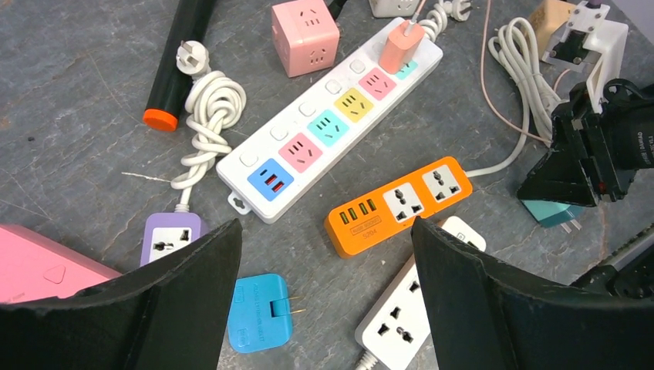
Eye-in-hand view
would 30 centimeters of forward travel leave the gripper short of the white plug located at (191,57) No
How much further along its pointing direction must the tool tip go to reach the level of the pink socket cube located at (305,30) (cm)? 27.7 centimeters.
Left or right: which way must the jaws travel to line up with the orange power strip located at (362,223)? My answer: right.
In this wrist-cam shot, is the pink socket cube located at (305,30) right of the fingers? No
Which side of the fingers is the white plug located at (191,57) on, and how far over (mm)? Best guess: 141 millimeters to the left.
